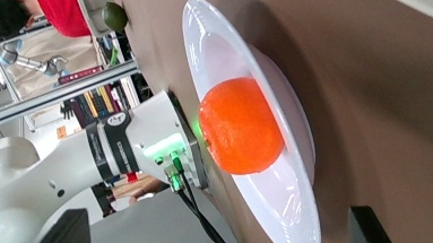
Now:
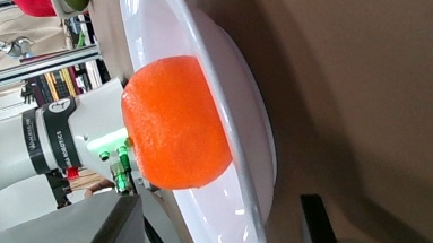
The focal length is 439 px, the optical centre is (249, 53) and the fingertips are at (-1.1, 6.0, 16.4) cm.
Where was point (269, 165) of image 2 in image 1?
[311, 152]
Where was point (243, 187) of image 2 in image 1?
[296, 165]
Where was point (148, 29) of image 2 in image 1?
[209, 60]
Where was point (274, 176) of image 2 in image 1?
[316, 161]
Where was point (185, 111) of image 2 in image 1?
[248, 117]
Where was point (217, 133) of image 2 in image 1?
[272, 132]
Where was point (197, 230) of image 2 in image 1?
[256, 205]
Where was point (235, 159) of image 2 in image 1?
[288, 148]
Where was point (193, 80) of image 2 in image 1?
[251, 95]
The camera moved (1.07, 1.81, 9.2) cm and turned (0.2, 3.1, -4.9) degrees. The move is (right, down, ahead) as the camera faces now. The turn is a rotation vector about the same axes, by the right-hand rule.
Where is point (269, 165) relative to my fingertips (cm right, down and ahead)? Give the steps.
Match in image 1: (311, 152)
Lens distortion: small, but the parallax is too slight for a reliable depth
Depth by eye: about 17.7 cm
Right of the camera = (x - centre x) * depth / focal length = (269 - 249) * 17.7 / 439 = 0.8 cm
Down from the camera = (y - centre y) * depth / focal length = (165 - 53) * 17.7 / 439 = 4.5 cm
Offset = (right, down, depth) - fingertips = (0.8, 4.5, 17.7) - (-1.1, 6.0, 16.4) = (1.9, -1.5, 1.3) cm
Would the fingertips close on that exact spot? maybe
